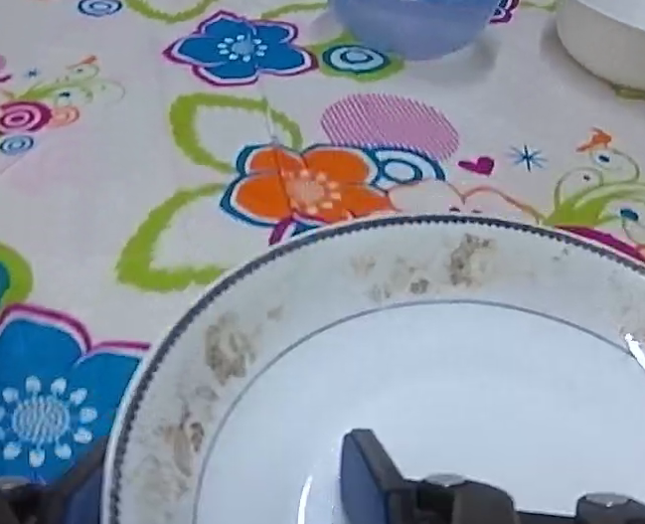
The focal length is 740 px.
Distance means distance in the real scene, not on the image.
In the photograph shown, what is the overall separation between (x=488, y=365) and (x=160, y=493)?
9.3 cm

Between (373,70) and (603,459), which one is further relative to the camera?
(373,70)

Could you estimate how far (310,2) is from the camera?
431 millimetres

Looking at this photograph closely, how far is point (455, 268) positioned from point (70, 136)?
19.1 centimetres

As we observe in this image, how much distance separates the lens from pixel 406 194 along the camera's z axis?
29.8 cm

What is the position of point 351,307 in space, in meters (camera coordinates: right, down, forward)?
(0.007, 0.011, 0.185)

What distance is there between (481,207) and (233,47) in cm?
16.6

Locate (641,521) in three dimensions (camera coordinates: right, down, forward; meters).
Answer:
(0.045, 0.036, 0.093)

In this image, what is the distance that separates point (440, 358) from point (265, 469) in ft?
0.184

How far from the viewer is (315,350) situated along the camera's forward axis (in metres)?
0.177

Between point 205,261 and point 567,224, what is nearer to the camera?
point 205,261

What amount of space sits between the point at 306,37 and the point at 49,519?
13.40 inches

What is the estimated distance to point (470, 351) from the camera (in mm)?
189

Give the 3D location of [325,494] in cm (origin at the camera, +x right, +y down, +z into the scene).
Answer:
(0.1, 5.1, 15.9)

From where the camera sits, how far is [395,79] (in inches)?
14.55

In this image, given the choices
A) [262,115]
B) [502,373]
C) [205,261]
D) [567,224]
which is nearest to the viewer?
[502,373]

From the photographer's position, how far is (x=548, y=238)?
196 millimetres

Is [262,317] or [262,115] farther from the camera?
[262,115]

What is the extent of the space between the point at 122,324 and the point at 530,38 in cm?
32.0

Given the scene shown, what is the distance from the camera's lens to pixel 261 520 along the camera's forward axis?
148mm

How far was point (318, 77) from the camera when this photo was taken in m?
0.363

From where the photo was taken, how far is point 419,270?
0.192 meters

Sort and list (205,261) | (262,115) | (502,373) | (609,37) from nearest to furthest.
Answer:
1. (502,373)
2. (205,261)
3. (262,115)
4. (609,37)
